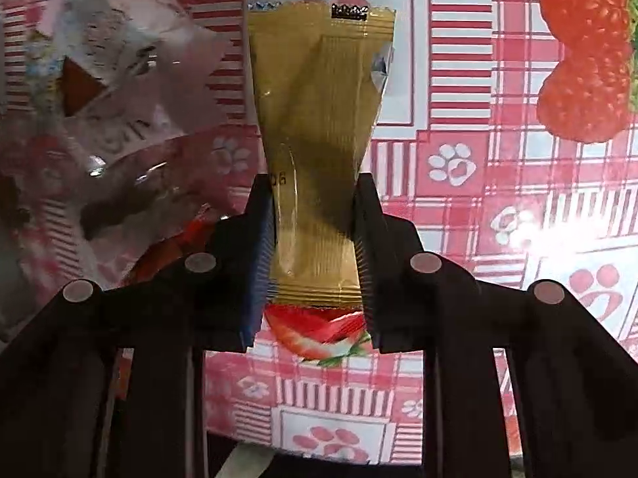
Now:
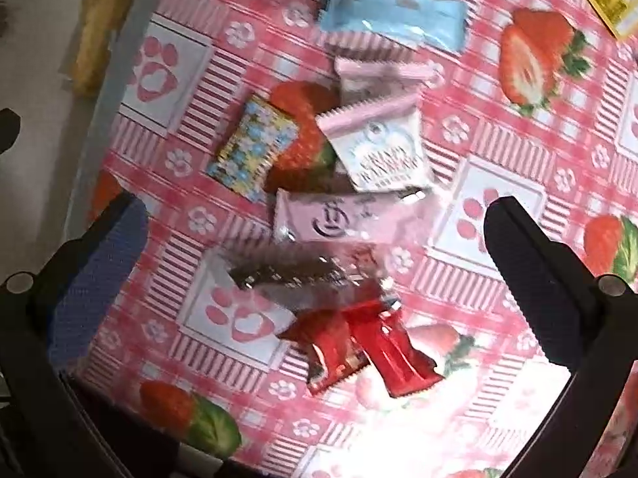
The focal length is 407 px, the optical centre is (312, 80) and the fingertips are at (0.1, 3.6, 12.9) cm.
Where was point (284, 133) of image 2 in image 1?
[55, 57]
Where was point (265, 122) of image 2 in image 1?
[38, 55]
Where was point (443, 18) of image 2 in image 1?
out of view
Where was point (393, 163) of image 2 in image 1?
[103, 33]
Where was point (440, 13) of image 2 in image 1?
out of view
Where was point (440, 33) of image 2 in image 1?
out of view
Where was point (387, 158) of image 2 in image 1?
[95, 31]
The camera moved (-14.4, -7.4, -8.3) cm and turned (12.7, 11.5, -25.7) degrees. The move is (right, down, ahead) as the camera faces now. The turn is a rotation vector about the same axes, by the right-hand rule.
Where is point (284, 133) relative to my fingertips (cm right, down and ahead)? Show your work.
In image 1: (55, 57)
Lens distortion: too large to triangulate
Estimated depth ≈ 24.5 cm
Right of the camera = (x - centre x) * depth / focal length = (284 - 312) * 24.5 / 407 = -1.7 cm
Down from the camera = (y - centre y) * depth / focal length = (133 - 80) * 24.5 / 407 = 3.2 cm
Offset = (right, down, depth) - fingertips = (-1.7, 3.2, 24.5) - (0.1, 3.6, 12.9) = (-1.8, -0.4, 11.6) cm
Between the fingers? no
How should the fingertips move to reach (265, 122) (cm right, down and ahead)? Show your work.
In image 1: (38, 55)
Lens distortion: too large to triangulate
Estimated depth ≈ 24.6 cm
Right of the camera = (x - centre x) * depth / focal length = (265 - 312) * 24.6 / 407 = -2.8 cm
Down from the camera = (y - centre y) * depth / focal length = (122 - 80) * 24.6 / 407 = 2.5 cm
Offset = (right, down, depth) - fingertips = (-2.8, 2.5, 24.6) - (0.1, 3.6, 12.9) = (-2.9, -1.1, 11.7) cm
Between the fingers? no
